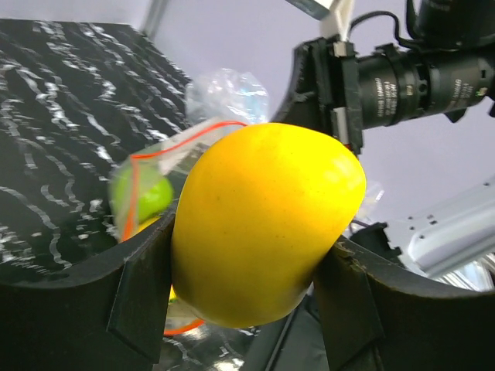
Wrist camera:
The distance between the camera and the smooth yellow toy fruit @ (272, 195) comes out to 92 millimeters.
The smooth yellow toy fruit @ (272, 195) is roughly 55 millimeters across.
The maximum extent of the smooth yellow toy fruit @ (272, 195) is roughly 85 millimeters.
